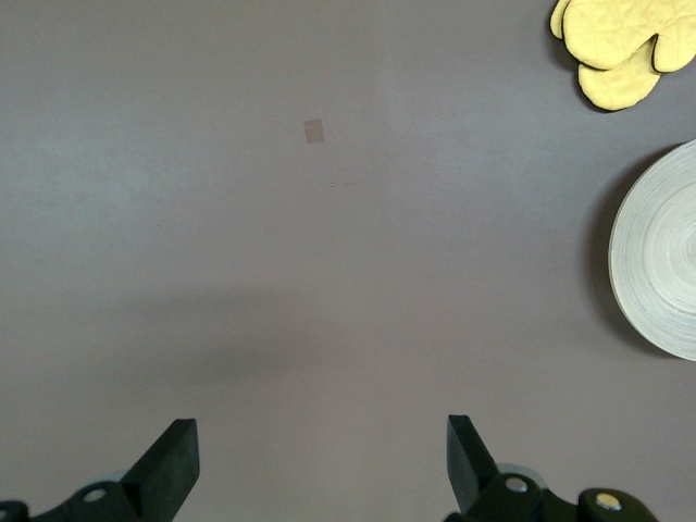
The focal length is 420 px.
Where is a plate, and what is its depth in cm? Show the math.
Location: (654, 233)
Edges: (652, 165), (652, 343)
Size in pixels = 343 - 165 = 178 px
Actual size ≈ 23.5 cm
Distance = focal length * actual size / size in pixels = 420 * 23.5 / 178 = 55.4 cm
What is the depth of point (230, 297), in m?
0.594
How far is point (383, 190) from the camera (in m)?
0.571
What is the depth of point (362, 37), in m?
0.545
